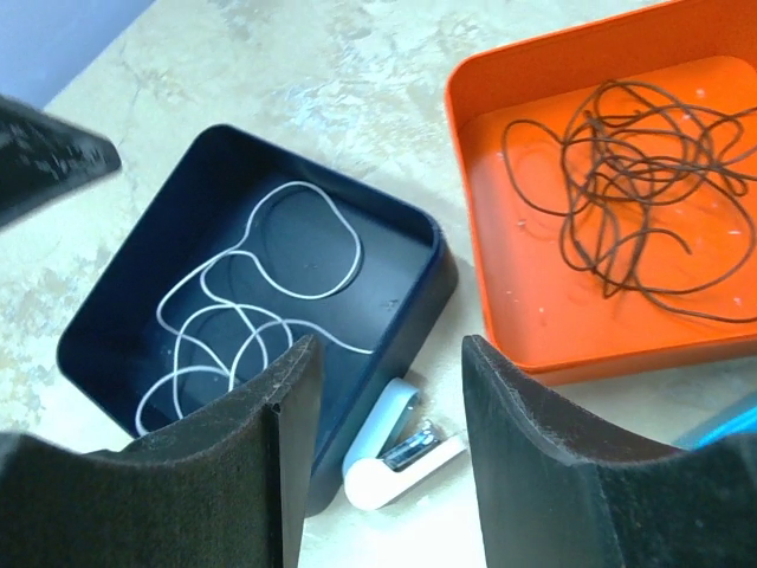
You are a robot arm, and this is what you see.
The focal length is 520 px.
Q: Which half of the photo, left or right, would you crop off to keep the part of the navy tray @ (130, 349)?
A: right
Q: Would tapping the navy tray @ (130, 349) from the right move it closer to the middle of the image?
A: no
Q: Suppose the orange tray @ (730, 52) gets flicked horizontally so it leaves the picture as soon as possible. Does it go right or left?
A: right
